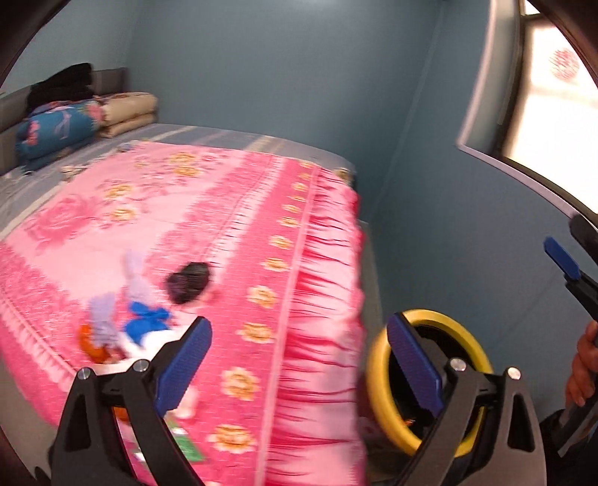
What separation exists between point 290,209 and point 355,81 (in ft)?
4.199

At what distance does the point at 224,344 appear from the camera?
311 mm

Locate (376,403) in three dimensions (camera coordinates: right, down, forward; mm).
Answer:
(96, 186, 230)

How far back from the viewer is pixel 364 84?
123.3cm

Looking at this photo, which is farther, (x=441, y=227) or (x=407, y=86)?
(x=407, y=86)

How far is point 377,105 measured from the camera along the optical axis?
1307mm

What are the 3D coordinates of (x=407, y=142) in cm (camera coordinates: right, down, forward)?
(73.6, -75.8, 130.5)

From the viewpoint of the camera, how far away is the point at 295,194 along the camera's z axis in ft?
2.541

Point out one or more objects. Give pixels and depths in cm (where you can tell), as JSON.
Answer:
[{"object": "pink floral blanket", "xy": [261, 231], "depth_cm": 55.8}, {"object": "bed", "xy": [93, 176]}]

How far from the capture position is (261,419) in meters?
0.235

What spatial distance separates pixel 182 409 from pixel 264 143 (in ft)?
4.768

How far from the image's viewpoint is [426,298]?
736 millimetres

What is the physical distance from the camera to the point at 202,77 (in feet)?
4.349

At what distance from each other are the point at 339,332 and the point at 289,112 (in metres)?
1.593

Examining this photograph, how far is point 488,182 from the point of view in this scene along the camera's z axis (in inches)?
19.78

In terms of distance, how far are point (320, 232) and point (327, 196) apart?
0.759 feet

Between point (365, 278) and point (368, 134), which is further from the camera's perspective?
point (368, 134)
